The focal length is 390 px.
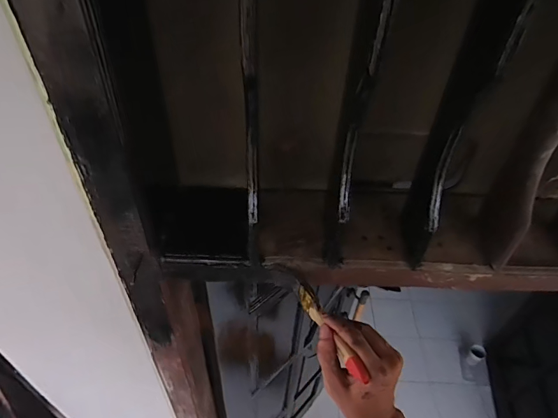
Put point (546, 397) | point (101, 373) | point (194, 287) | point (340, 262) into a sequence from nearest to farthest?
point (340, 262)
point (194, 287)
point (546, 397)
point (101, 373)

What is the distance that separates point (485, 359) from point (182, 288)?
2113 millimetres

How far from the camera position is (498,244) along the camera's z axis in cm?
47.2

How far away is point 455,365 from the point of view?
7.349 feet

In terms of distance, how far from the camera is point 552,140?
0.380m

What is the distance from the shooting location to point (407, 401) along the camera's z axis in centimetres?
214.8

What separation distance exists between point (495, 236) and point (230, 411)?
1314mm

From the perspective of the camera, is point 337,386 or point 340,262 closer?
point 337,386

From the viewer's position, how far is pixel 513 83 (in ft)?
1.450

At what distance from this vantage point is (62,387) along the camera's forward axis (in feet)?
5.893

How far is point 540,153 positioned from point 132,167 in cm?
41.4

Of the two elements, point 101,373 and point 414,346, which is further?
point 414,346

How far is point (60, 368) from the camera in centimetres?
185.7

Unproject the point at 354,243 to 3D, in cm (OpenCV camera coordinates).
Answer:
(9.7, 4.4, 49.7)

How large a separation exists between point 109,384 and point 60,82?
2.030 metres

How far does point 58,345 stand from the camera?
5.953 feet

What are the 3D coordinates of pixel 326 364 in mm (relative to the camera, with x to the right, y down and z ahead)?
(50, 162, 406)

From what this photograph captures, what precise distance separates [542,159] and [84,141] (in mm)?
448

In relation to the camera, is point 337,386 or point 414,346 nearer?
point 337,386

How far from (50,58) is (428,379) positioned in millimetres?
2401

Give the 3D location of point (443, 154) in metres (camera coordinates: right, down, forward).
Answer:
(0.171, -0.057, 0.403)

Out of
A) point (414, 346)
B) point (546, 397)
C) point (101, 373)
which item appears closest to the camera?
point (546, 397)

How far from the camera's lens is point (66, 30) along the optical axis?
0.937 ft
